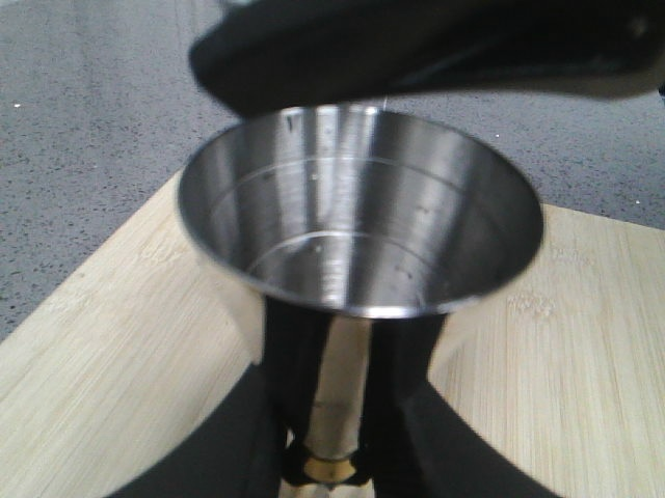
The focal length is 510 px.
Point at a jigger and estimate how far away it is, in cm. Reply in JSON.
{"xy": [347, 223], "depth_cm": 11.8}
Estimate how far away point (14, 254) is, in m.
0.245
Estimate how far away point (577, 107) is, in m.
0.451
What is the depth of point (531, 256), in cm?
7.6
